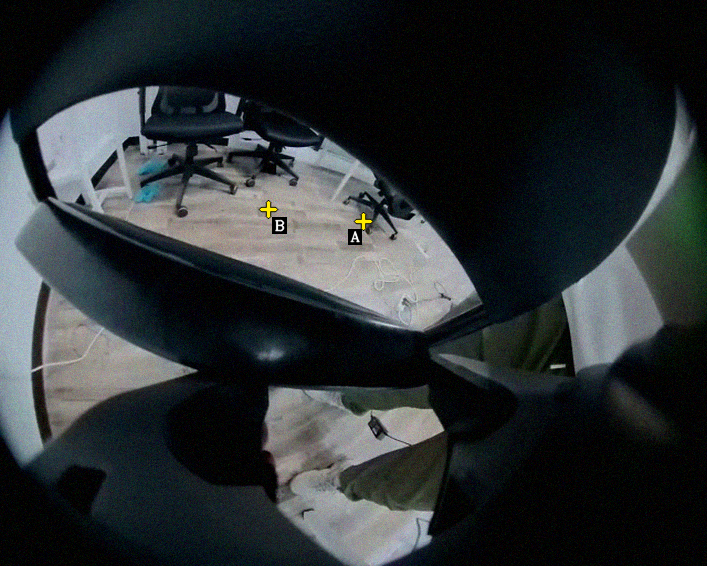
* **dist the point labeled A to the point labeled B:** 37.9 inches
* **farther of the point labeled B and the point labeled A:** the point labeled A
